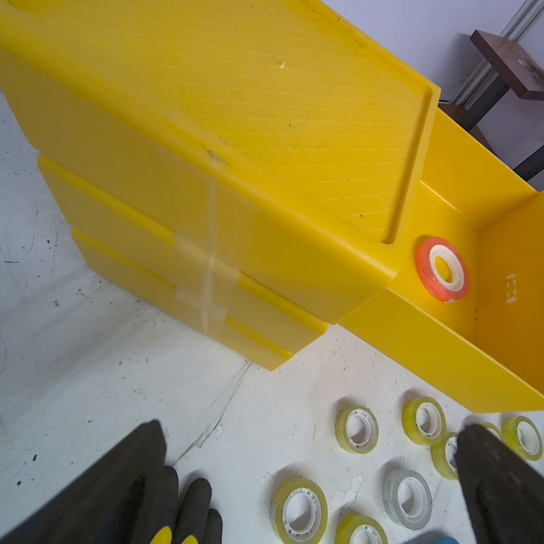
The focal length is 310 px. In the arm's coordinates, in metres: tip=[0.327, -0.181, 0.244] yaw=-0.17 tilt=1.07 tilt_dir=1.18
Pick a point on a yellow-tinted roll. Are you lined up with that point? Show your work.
Yellow-tinted roll: pixel (298, 490)
Going straight down, the gripper lands at: (224, 462)
Offset right in the image ~ 0.066 m
Offset up in the image ~ -0.020 m
Image right, in the arm's axes = (cos(yaw), sin(yaw)) = (cos(-0.17), sin(-0.17)) = (0.986, -0.169)
Image up, in the arm's axes = (-sin(yaw), cos(yaw)) = (0.169, 0.986)
Move = offset right * image right + offset up * image up = 0.066 * (0.986, -0.169) + (-0.020) * (0.169, 0.986) = (0.062, -0.031) m
Goal = tip + move = (0.327, -0.181) + (0.062, -0.031) = (0.389, -0.212) m
Length of the move = sqrt(0.062**2 + (-0.031)**2) = 0.069 m
Lined up (within 0.02 m)? 0.069 >= 0.02, so no
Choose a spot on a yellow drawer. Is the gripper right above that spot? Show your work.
Yellow drawer: pixel (99, 214)
Going straight down, the gripper lands at: (224, 462)
Offset right in the image ~ -0.111 m
Offset up in the image ~ 0.122 m
Image right, in the arm's axes = (cos(yaw), sin(yaw)) = (cos(-0.17), sin(-0.17)) = (0.986, -0.169)
Image up, in the arm's axes = (-sin(yaw), cos(yaw)) = (0.169, 0.986)
Move = offset right * image right + offset up * image up = -0.111 * (0.986, -0.169) + 0.122 * (0.169, 0.986) = (-0.089, 0.139) m
Goal = tip + move = (0.327, -0.181) + (-0.089, 0.139) = (0.238, -0.042) m
Length of the move = sqrt((-0.089)**2 + 0.139**2) = 0.165 m
Lined up (within 0.02 m)? 0.165 >= 0.02, so no
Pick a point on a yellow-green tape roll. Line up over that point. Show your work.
Yellow-green tape roll: pixel (522, 437)
Going straight down, the gripper lands at: (224, 462)
Offset right in the image ~ 0.368 m
Offset up in the image ~ 0.027 m
Image right, in the arm's axes = (cos(yaw), sin(yaw)) = (cos(-0.17), sin(-0.17)) = (0.986, -0.169)
Image up, in the arm's axes = (-sin(yaw), cos(yaw)) = (0.169, 0.986)
Move = offset right * image right + offset up * image up = 0.368 * (0.986, -0.169) + 0.027 * (0.169, 0.986) = (0.367, -0.036) m
Goal = tip + move = (0.327, -0.181) + (0.367, -0.036) = (0.694, -0.217) m
Length of the move = sqrt(0.367**2 + (-0.036)**2) = 0.369 m
Already lined up (within 0.02 m)? 0.369 >= 0.02, so no
